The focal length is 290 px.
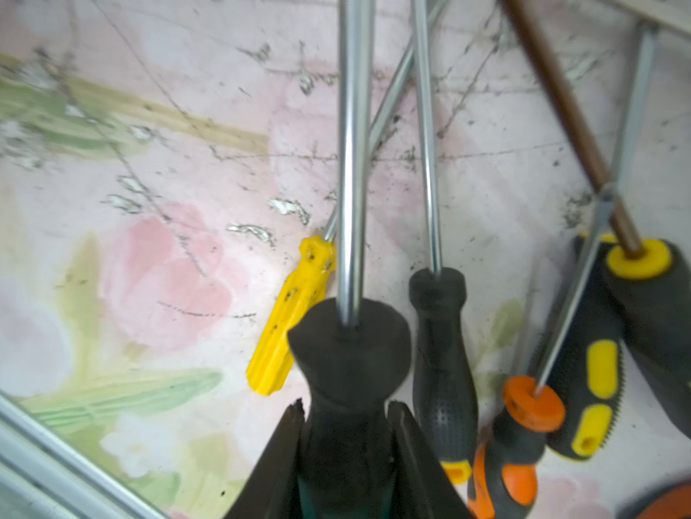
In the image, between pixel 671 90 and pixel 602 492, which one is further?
pixel 602 492

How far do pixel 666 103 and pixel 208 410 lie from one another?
0.743 feet

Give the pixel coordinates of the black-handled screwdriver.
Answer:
(350, 355)

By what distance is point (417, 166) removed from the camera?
0.367 ft

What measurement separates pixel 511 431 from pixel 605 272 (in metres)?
0.064

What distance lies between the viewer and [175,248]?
0.416 feet

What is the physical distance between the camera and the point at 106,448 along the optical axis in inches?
6.39

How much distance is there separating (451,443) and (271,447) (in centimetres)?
7.7

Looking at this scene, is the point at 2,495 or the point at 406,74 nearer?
the point at 406,74

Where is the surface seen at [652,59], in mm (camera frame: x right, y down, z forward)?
(104, -63, 98)

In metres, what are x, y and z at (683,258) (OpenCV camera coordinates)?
(0.103, 0.000, 0.089)

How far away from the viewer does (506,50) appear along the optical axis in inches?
3.93

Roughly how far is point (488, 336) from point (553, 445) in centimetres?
4.3

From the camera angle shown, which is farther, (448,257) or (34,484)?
(34,484)

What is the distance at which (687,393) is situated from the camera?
10.1 cm

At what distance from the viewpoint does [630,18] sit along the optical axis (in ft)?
0.313

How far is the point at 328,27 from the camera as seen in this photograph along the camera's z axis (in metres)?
0.101

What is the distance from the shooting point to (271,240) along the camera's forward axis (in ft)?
0.405
